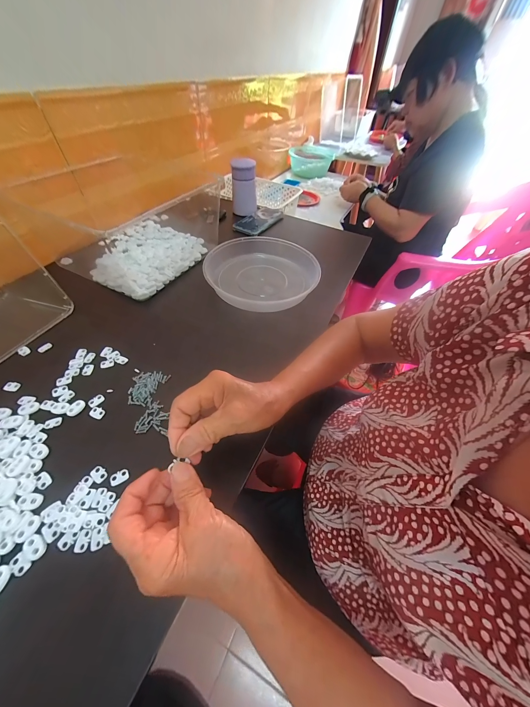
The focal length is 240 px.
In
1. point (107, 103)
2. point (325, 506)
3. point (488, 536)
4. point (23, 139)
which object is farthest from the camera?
point (107, 103)

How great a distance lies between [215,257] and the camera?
1.699ft

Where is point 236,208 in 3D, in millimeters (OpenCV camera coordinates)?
(-92, -472, 787)

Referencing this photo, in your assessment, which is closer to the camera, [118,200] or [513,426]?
[513,426]

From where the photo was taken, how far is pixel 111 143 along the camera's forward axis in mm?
559

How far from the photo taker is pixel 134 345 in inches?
15.90

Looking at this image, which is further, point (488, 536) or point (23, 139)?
point (23, 139)

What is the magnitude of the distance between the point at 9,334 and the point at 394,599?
0.624m

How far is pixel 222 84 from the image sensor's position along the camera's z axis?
0.830 meters

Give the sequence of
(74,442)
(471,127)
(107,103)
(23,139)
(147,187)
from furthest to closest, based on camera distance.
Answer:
(471,127), (147,187), (107,103), (23,139), (74,442)

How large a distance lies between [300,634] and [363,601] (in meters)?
0.169

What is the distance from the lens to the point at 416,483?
0.672 feet

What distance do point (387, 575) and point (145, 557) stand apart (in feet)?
0.673

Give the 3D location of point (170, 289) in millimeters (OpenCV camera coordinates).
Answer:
(-196, -132, 501)

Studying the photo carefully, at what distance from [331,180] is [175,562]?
1.544 metres

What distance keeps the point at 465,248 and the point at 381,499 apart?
133.1 centimetres

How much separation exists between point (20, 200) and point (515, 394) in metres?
0.744

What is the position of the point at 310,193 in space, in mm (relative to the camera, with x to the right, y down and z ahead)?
(214, -751, 1138)

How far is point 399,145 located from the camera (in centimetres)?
160.4

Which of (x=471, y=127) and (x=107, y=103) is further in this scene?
(x=471, y=127)

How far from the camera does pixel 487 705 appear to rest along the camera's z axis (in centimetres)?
15.1

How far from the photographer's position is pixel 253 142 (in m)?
1.296

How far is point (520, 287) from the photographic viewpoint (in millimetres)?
174
